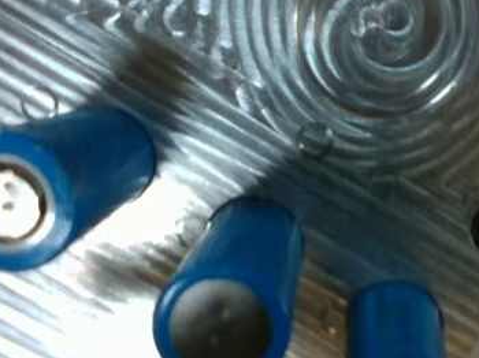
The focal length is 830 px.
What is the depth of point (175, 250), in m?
0.150
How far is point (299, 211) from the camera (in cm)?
15.1
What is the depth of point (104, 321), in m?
0.153
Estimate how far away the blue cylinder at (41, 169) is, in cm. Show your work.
True size ~ 1.7 cm
Edges: (29, 123), (63, 248)
Size in the image = sqrt((63 - 29)**2 + (248 - 123)**2) = 130 px
Distance from the camera = focal length * true size / size in the image = 830 * 1.7 / 130 = 10.9 cm
